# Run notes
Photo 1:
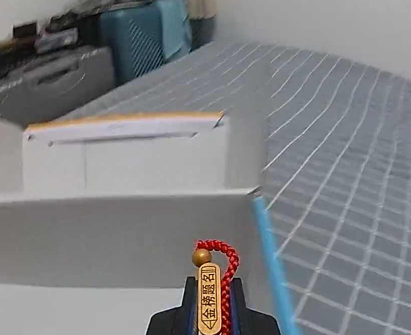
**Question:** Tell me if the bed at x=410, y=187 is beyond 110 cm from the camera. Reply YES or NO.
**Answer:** NO.

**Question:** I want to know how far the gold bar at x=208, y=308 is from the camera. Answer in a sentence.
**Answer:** It's about 9.6 cm away.

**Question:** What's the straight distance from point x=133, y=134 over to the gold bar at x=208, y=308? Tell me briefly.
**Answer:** Roughly 39.9 cm.

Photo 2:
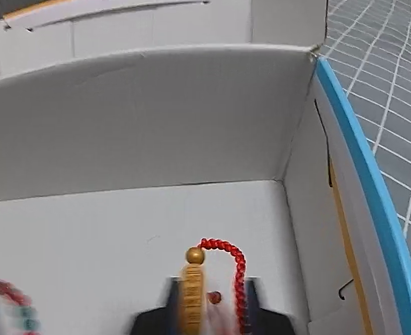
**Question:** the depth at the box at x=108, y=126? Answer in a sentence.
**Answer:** It's about 18.8 cm away.

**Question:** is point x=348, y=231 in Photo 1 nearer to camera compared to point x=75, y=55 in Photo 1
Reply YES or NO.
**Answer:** YES.

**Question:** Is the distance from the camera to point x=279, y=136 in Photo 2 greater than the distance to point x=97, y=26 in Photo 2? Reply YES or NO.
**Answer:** NO.

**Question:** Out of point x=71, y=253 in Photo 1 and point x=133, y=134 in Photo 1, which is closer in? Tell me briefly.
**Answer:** point x=71, y=253 in Photo 1

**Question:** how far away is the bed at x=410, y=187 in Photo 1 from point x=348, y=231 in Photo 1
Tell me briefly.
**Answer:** Close to 21.4 cm.

